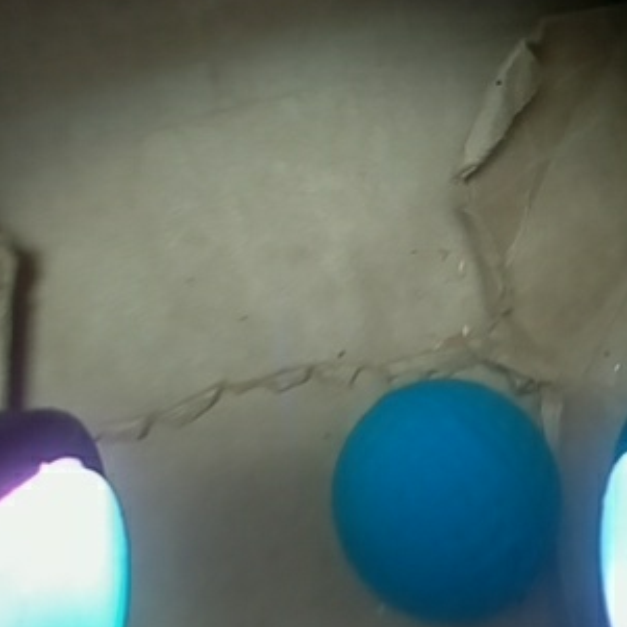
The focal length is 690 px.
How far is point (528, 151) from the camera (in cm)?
14.1
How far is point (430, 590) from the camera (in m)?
0.113
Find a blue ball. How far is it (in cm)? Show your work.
Location: (444, 482)
Endpoints: (446, 382), (446, 619)
Size in pixels = 619 − 382 = 237 px
Real size ≈ 4.0 cm
Depth = focal length × real size / size in pixels = 690 × 4.0 / 237 = 11.6 cm
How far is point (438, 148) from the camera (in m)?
0.150
